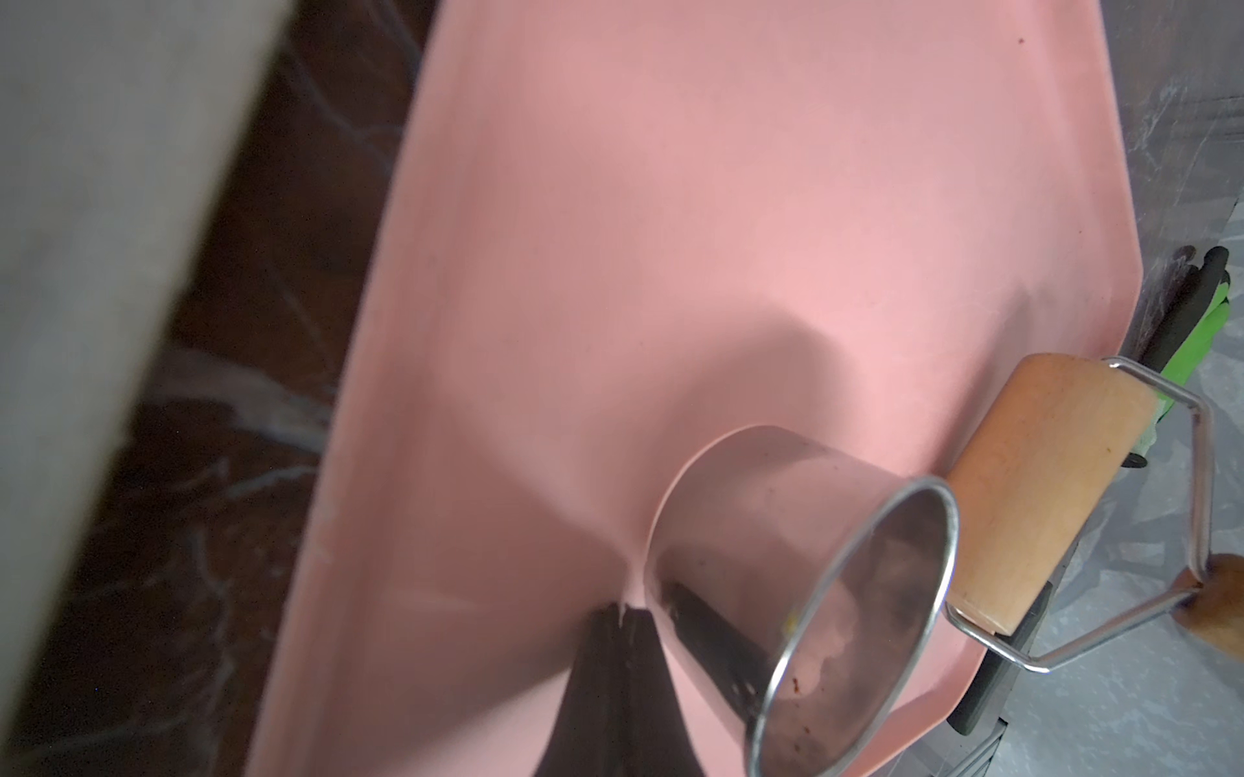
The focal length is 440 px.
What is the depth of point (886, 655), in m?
0.11
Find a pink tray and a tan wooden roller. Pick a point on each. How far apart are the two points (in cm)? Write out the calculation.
Pink tray: pixel (732, 214), depth ≈ 8.2 cm
Tan wooden roller: pixel (1069, 416), depth ≈ 15.3 cm
Gap across the image ≈ 14.3 cm
Depth gap = 15.3 - 8.2 = 7.1 cm
Distance = √(gap across the image² + depth gap²) = √(14.3² + 7.1²) = 16.0 cm
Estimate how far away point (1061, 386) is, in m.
0.16
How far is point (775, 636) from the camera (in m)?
0.07
